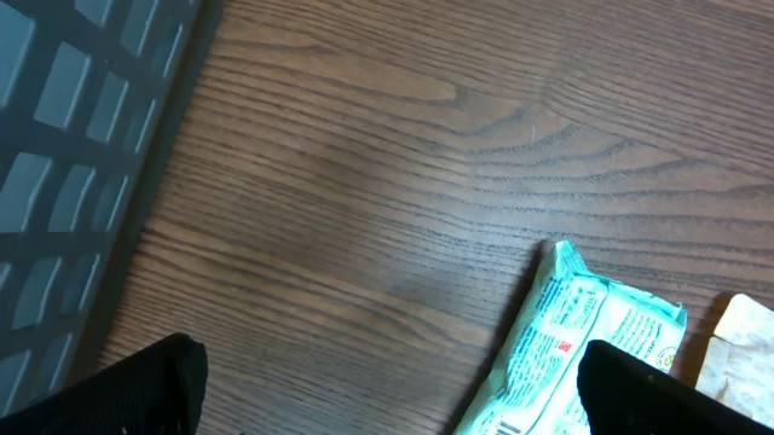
The sideways correction needed to align the end effector with the teal packet is 9.1 cm to the right.
From where the picture was taken, the teal packet is about 18.3 cm away.
